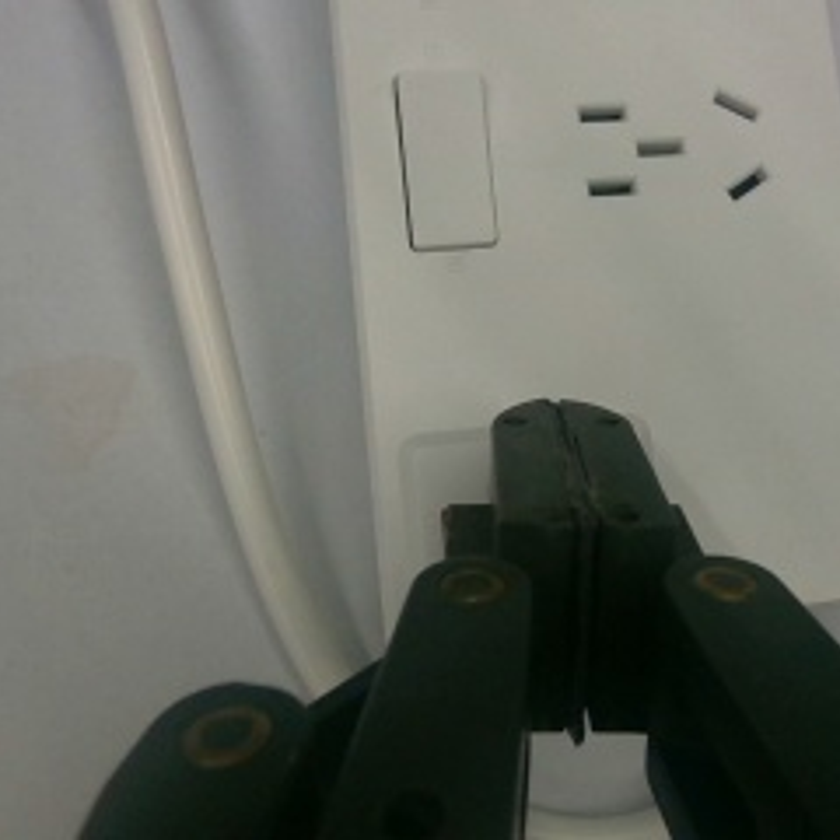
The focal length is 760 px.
Suppose a robot drags the strip a little to the right. Relative to the image, is that toward the centre or away from the centre?
Answer: away from the centre
If I put my fingers on the right side of the strip, from the camera's view, are they between the strip and the rocker switch?
Answer: no
After rotating the image 180 degrees, would the strip be shown lower than the socket?
Answer: no
A cursor meant for the rocker switch was placed on the socket by mistake. Which direction, as seen in this photo, corrects it: right or left?
Answer: left
Sweeping a ruler's edge bottom-to-top across the picture, which object does it meet first, the strip or the socket?
Answer: the strip
